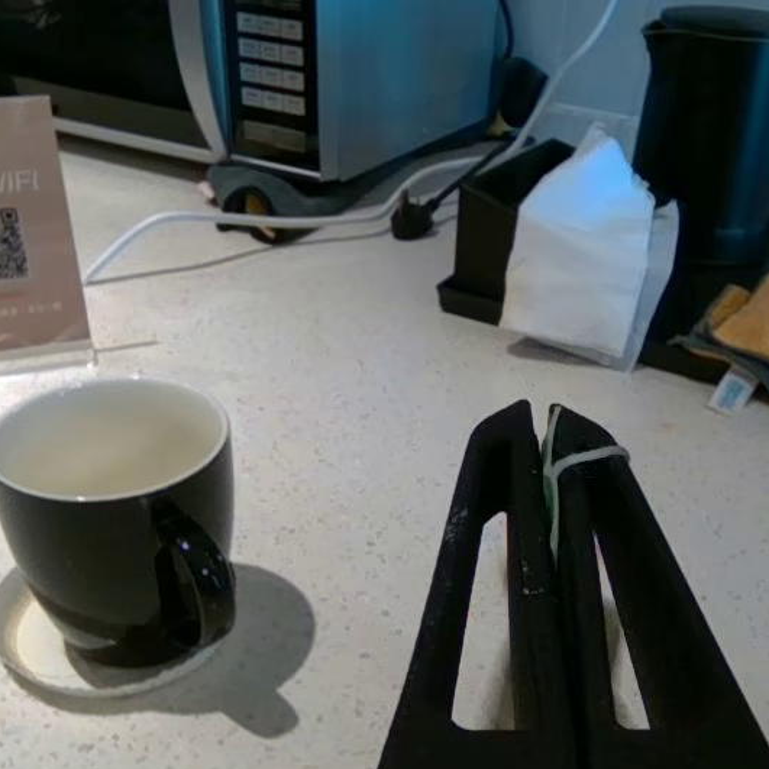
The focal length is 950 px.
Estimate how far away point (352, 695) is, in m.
0.384
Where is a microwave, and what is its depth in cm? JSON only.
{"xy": [300, 64], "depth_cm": 76.1}
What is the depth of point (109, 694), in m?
0.370
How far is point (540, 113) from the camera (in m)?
1.031
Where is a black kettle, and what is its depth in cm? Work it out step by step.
Pixel: (730, 52)
Edge pixels: (733, 264), (753, 9)
Size in the image = sqrt((753 - 733)**2 + (264 - 9)**2) = 256 px
Real size ~ 19.0 cm
Depth = focal length * real size / size in the image = 950 * 19.0 / 256 = 70.5 cm
